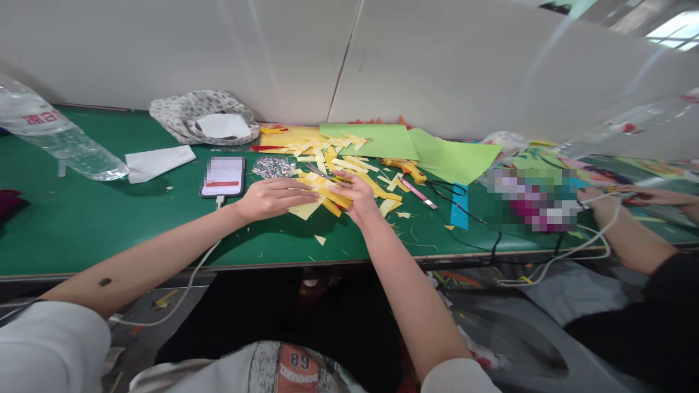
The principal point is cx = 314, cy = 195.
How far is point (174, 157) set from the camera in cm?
40.1

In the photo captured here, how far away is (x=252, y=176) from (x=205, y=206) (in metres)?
0.127

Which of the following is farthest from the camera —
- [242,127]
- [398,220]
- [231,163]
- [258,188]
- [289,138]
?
[289,138]

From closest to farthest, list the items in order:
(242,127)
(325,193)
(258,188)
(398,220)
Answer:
(258,188), (325,193), (398,220), (242,127)

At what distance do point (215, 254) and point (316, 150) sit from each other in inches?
15.81

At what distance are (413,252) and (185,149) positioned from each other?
59.0 cm

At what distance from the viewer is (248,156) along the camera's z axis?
0.434 m

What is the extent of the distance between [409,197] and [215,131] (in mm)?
524

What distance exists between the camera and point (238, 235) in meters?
0.287

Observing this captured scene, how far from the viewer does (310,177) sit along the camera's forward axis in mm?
303

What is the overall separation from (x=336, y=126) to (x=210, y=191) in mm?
495

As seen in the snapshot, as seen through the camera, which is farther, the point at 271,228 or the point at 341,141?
the point at 341,141

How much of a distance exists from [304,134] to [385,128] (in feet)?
0.966

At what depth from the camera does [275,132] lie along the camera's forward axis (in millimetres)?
539

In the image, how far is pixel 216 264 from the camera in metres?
0.254

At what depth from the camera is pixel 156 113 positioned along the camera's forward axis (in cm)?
42.8

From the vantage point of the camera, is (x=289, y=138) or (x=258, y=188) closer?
(x=258, y=188)

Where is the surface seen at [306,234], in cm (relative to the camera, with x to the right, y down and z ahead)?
(-1.5, 9.2, 30.4)

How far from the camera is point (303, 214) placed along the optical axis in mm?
265

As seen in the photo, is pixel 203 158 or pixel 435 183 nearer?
pixel 203 158

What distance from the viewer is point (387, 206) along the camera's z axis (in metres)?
0.377

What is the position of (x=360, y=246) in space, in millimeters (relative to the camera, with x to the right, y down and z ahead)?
(80, 121, 303)

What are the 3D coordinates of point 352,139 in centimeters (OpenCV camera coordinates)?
(12.2, -23.6, 55.0)
